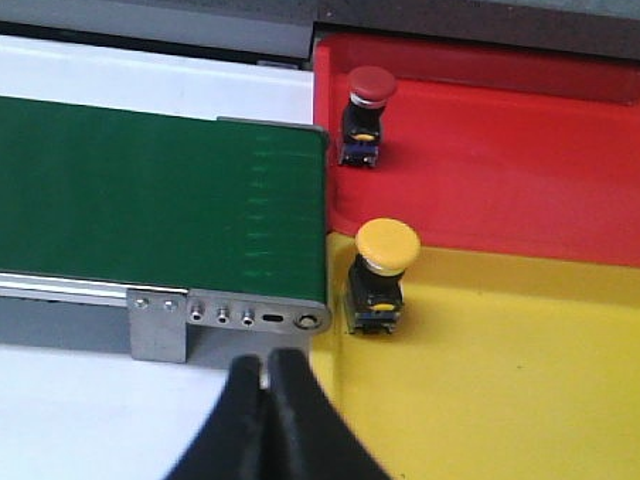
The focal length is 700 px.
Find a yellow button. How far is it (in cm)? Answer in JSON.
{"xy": [388, 244], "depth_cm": 40.9}
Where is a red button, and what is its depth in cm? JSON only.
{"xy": [373, 84], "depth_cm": 51.8}
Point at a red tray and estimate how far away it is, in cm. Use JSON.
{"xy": [533, 155], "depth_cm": 59.3}
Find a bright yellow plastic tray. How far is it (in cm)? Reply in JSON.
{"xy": [540, 397], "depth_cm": 43.1}
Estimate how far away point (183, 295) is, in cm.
38.3
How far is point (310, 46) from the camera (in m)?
0.648
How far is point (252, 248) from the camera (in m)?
0.407
